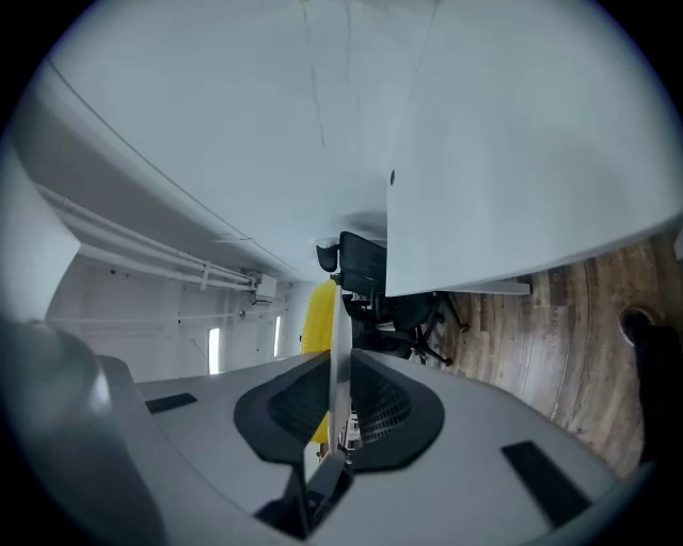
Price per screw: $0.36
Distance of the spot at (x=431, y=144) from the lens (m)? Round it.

0.3m

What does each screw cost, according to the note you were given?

$0.36

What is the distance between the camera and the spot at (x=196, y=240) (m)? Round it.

2.0m

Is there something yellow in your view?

Yes, there is a yellow object near my gripper fingers.

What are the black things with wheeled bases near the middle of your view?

Office chairs

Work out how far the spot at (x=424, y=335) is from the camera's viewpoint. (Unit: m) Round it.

1.5m

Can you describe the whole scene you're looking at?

I'm looking through a wide, round lens at an indoor room that appears turned on its side, with large pale surfaces filling much of the view. My two dark gripper fingers are near the bottom, with a yellow object by them and black office chairs beyond. There is wood-look flooring on the right, and white walls with pipes and bright lights on the left.

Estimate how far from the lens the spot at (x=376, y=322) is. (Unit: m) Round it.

1.4m

